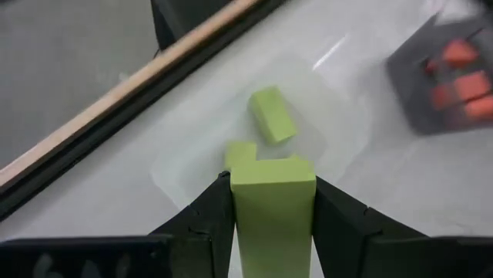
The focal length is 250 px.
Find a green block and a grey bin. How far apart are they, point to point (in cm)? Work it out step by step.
Green block: pixel (271, 114), depth ≈ 27.7 cm
Grey bin: pixel (407, 93), depth ≈ 32.3 cm
Difference in the image plane ≈ 18.5 cm
Depth difference = 32.3 - 27.7 = 4.6 cm
Total distance = sqrt(difference in the image plane^2 + depth difference^2) = sqrt(18.5^2 + 4.6^2) = 19.1 cm
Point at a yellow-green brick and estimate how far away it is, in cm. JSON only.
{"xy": [273, 202], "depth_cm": 8.8}
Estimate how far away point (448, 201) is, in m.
0.33
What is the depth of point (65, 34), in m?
1.14
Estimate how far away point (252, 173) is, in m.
0.09
